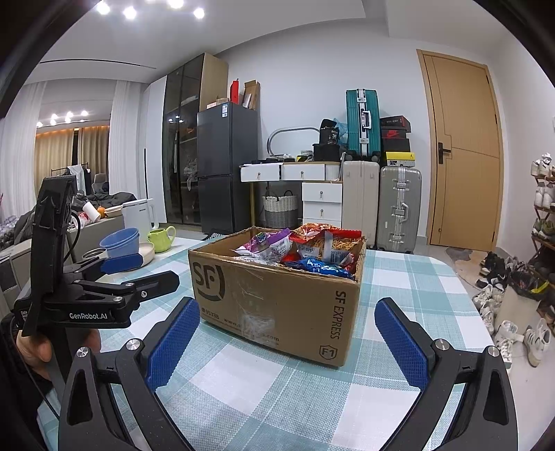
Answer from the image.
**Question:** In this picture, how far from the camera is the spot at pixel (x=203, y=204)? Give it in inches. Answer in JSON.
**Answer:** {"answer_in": 107.0}

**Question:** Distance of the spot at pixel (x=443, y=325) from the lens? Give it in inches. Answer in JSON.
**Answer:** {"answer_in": 9.8}

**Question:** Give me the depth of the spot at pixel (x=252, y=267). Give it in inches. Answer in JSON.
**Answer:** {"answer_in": 8.5}

